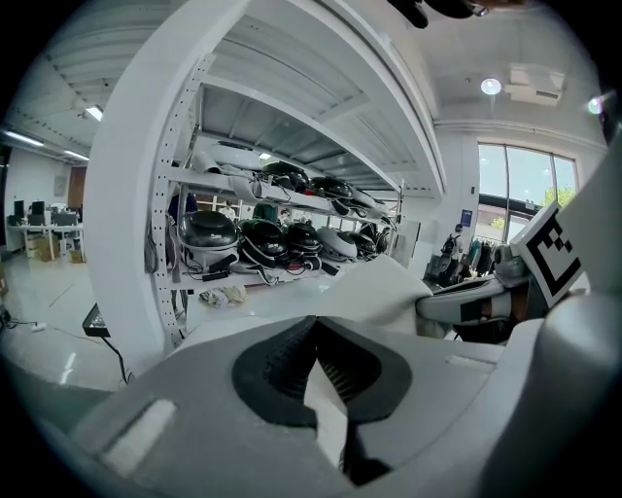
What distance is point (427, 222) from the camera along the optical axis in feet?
11.427

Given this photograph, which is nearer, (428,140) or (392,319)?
(392,319)

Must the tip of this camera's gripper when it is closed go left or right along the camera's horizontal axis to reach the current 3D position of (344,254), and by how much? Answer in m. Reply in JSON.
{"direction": "right", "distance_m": 0.238}

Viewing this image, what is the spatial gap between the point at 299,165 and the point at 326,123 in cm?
104.8

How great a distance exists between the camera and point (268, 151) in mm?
1052

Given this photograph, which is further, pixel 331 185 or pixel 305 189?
pixel 331 185

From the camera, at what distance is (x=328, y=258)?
116.2 cm

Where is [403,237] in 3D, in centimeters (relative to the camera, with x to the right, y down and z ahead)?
(255.9, -27.9, 374.6)

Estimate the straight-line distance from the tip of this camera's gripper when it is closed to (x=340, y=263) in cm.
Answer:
102.8

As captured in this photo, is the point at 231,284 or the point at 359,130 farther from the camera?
the point at 359,130

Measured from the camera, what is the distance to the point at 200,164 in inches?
14.81

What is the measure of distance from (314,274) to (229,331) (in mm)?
555

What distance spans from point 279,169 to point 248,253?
20.25 inches

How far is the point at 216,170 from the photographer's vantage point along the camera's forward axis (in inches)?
18.18

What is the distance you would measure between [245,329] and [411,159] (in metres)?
3.484

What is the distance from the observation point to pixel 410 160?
2321mm

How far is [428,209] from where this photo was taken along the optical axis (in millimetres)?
3477

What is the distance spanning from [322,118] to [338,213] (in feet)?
5.938

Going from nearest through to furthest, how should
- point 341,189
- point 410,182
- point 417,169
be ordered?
point 341,189
point 417,169
point 410,182

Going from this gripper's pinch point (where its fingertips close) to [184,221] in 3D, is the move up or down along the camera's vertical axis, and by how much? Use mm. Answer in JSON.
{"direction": "up", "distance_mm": 180}

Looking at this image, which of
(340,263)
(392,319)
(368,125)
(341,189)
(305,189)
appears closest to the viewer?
(392,319)

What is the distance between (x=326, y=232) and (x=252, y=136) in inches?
36.70

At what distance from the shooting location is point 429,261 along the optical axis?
10.821 feet

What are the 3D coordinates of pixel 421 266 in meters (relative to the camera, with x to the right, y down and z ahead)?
(2.934, 0.523, 3.435)

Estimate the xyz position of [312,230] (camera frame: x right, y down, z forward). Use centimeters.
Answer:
(-0.2, -13.1, 108.0)

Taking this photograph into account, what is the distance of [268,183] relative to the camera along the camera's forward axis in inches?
23.58

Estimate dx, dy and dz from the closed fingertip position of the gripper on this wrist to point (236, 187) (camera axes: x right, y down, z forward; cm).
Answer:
(-29.3, -28.1, 38.3)
